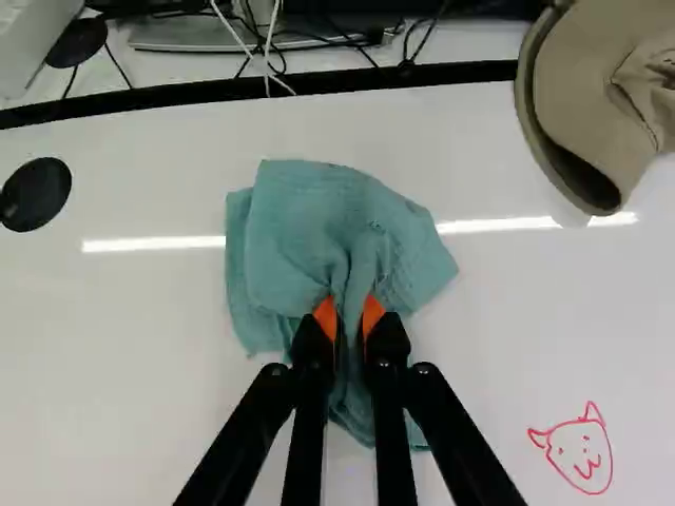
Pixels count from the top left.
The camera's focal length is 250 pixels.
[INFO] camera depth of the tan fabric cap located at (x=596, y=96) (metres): 0.265
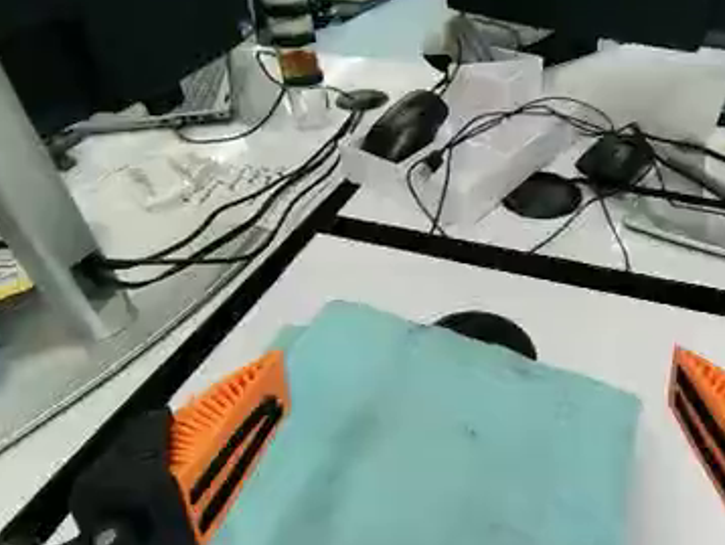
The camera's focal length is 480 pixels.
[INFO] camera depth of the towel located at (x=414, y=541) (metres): 0.248
